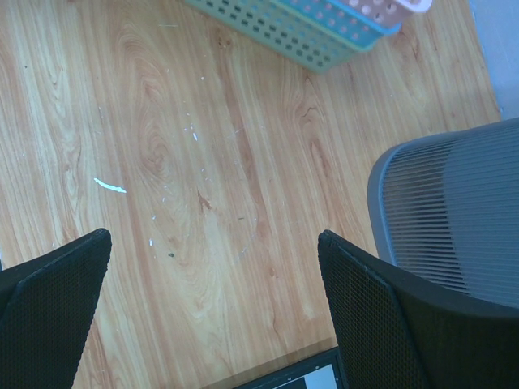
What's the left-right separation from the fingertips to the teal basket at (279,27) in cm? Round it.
Right 6cm.
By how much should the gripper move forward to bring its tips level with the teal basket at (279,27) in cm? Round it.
Approx. 32cm.
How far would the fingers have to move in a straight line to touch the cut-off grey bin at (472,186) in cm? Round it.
Approx. 31cm.
